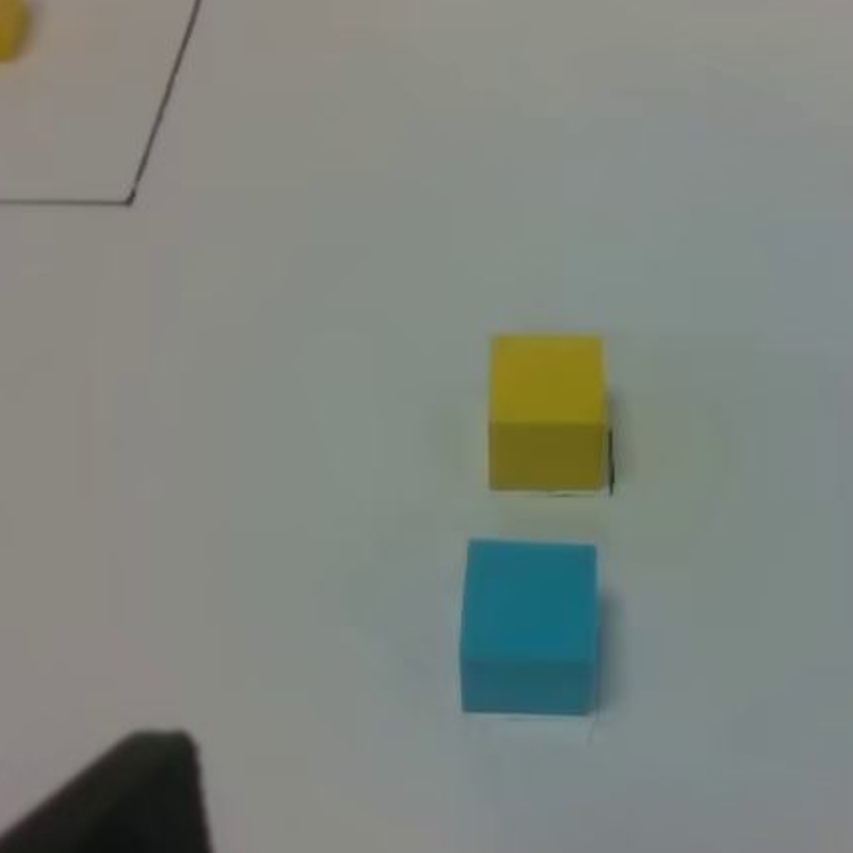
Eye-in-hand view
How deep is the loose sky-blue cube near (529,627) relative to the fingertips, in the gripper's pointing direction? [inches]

6.4 in

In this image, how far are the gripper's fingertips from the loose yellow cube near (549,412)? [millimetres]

225 mm

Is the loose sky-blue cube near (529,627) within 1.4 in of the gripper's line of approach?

no

